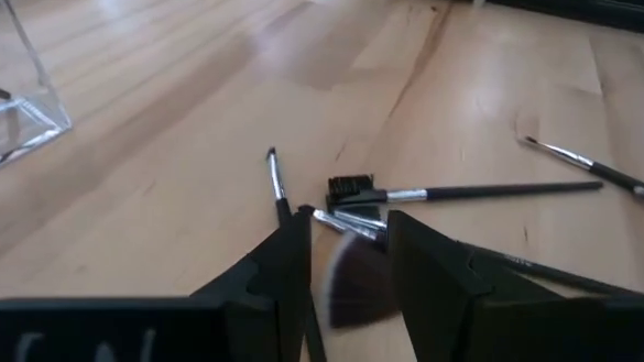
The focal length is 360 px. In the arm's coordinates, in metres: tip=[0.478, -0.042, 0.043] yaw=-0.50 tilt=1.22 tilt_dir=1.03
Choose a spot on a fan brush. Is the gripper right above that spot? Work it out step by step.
Fan brush: at (348, 285)
Going straight down, the gripper lands at: (334, 302)
Offset right in the image: about 0.006 m
Offset up in the image: about 0.007 m
Image right, in the arm's axes = (cos(yaw), sin(yaw)) = (cos(-0.50), sin(-0.50)) = (0.878, -0.479)
Image up, in the arm's axes = (-sin(yaw), cos(yaw)) = (0.479, 0.878)
Move = offset right * image right + offset up * image up = 0.006 * (0.878, -0.479) + 0.007 * (0.479, 0.878) = (0.009, 0.003) m
Goal = tip + move = (0.478, -0.042) + (0.009, 0.003) = (0.487, -0.039) m
Length of the move = sqrt(0.009^2 + 0.003^2) = 0.009 m
Lined up (within 0.02 m)? 0.009 < 0.02, so yes
